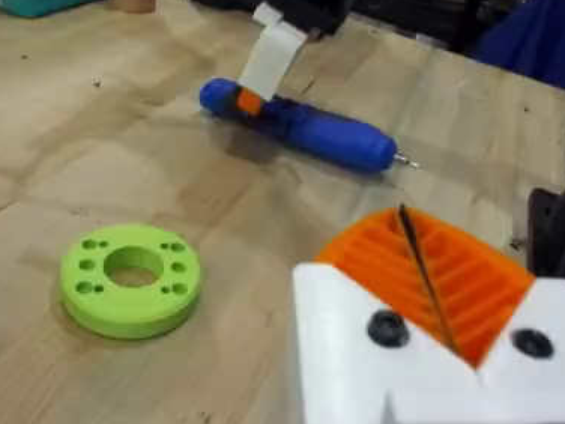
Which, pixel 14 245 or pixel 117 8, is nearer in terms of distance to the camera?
pixel 14 245

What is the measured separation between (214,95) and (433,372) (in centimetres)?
48.5

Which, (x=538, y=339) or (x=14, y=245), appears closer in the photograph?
(x=538, y=339)

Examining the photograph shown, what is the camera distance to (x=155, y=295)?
0.335 metres

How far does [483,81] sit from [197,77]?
445 mm

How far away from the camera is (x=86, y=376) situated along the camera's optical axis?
0.996ft

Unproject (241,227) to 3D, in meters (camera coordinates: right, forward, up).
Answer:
(-0.033, 0.435, -0.012)

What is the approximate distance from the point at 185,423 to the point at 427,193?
1.104ft

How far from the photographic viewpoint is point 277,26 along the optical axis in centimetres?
44.5

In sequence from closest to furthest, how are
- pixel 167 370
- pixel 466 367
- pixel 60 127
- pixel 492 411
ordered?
1. pixel 492 411
2. pixel 466 367
3. pixel 167 370
4. pixel 60 127

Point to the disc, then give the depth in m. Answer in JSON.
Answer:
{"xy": [129, 277], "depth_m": 0.362}

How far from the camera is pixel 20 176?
42.4cm

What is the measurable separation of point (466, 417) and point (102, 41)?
66.4 cm

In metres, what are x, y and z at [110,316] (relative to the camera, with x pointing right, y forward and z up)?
(-0.100, 0.316, -0.060)

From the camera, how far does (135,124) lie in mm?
521

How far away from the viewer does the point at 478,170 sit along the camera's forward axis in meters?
0.597

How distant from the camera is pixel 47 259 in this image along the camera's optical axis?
0.363 metres

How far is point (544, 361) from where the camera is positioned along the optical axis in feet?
0.354
